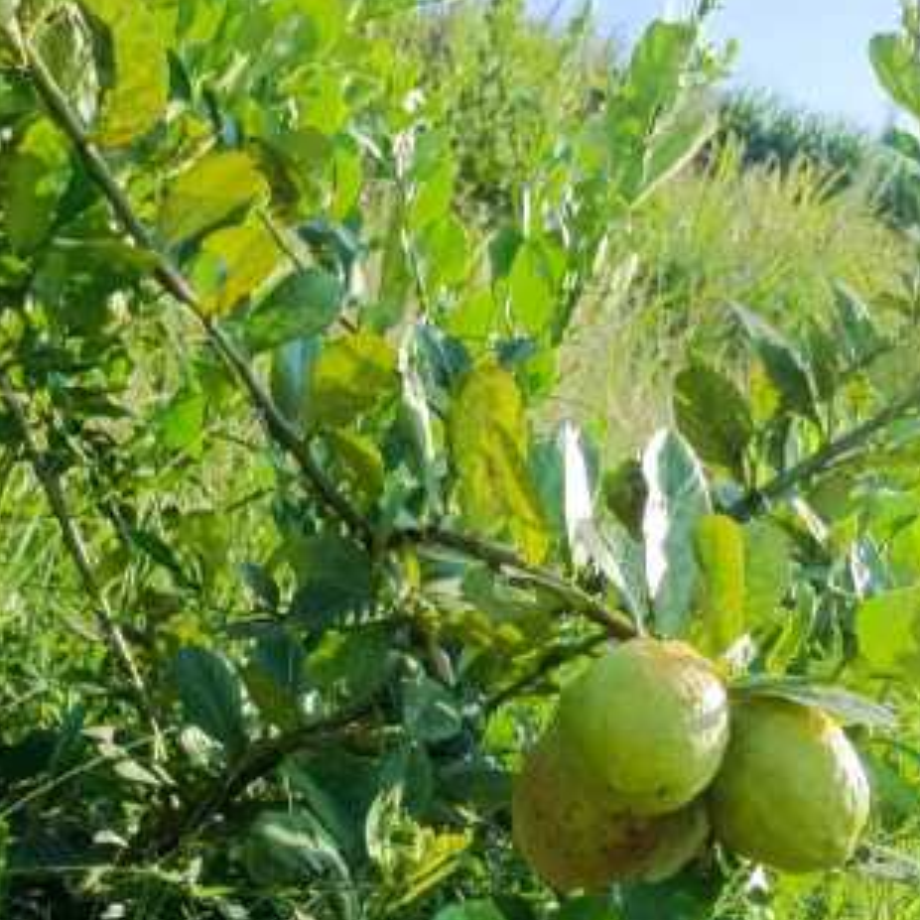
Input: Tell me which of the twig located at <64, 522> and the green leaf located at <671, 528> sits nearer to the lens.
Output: The green leaf.
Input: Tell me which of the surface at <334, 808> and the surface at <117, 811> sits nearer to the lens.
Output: The surface at <334, 808>.
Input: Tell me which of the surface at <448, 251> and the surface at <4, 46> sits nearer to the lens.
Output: The surface at <4, 46>.
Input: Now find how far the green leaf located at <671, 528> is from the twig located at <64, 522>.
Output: Around 375 millimeters.
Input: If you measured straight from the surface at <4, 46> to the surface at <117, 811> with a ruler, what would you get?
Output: Around 363 millimeters.
